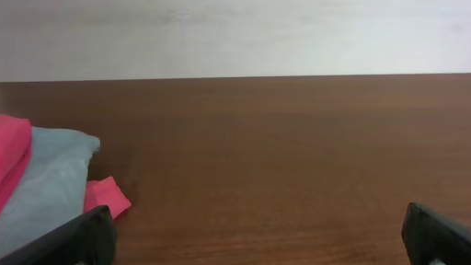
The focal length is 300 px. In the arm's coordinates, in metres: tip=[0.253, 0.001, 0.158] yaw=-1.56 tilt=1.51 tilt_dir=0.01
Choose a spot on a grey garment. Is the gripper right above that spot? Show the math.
Grey garment: pixel (46, 201)
Where the gripper would land: below the image
Gap right in the image ≈ -0.193 m
Gap up in the image ≈ 0.128 m
Image right, in the arm's axes = (cos(yaw), sin(yaw)) = (cos(-1.56), sin(-1.56)) = (0.011, -1.000)
Image up, in the arm's axes = (-sin(yaw), cos(yaw)) = (1.000, 0.011)
Move = gap right × image right + gap up × image up = -0.193 × (0.011, -1.000) + 0.128 × (1.000, 0.011) = (0.126, 0.194) m
Target = tip + move = (0.253, 0.001) + (0.126, 0.194) = (0.379, 0.195) m
Length of the move = √(0.126² + 0.194²) = 0.231 m
Lined up (within 0.02 m)? 0.231 ≥ 0.02, so no
